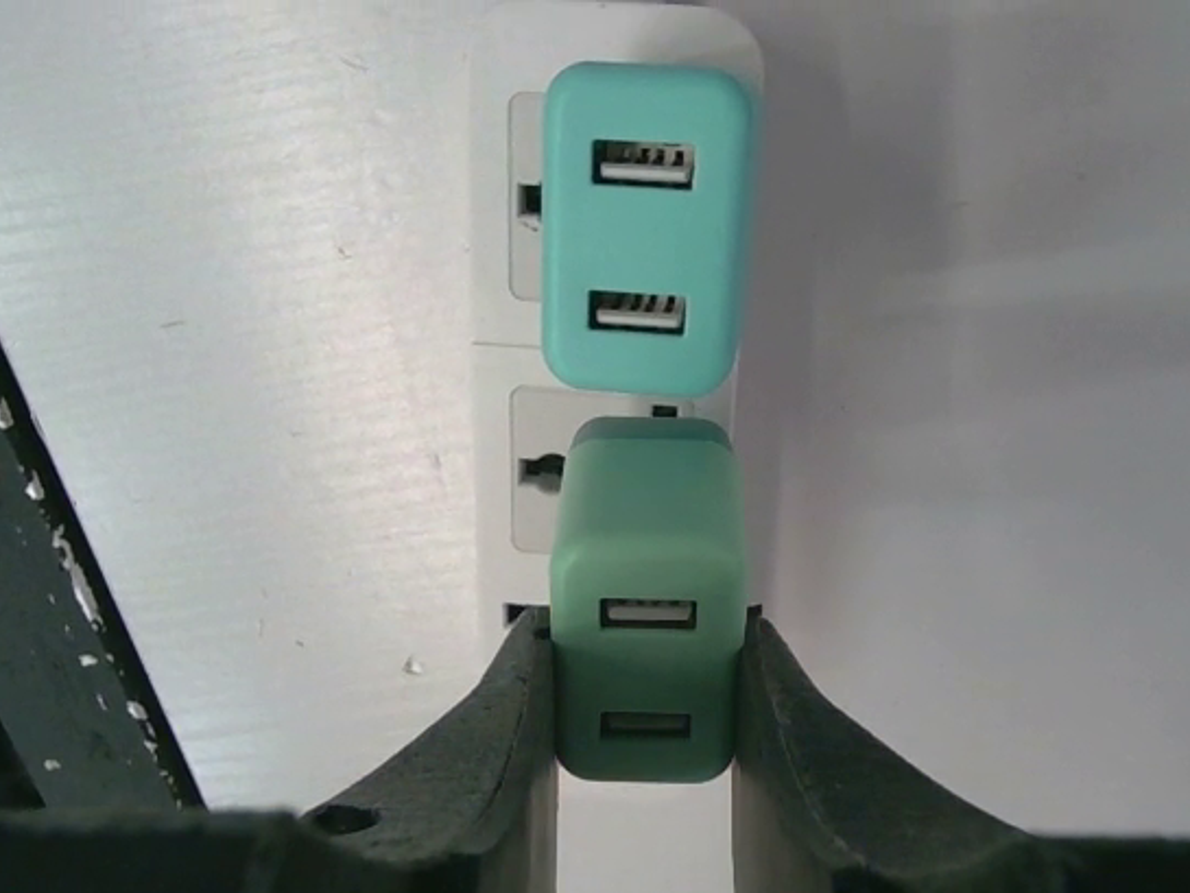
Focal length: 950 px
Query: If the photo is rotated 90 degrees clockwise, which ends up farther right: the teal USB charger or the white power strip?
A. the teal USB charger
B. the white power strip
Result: A. the teal USB charger
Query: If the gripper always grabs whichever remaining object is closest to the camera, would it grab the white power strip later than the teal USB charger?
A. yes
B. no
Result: A. yes
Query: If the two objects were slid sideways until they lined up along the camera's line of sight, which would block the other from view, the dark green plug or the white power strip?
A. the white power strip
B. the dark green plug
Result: B. the dark green plug
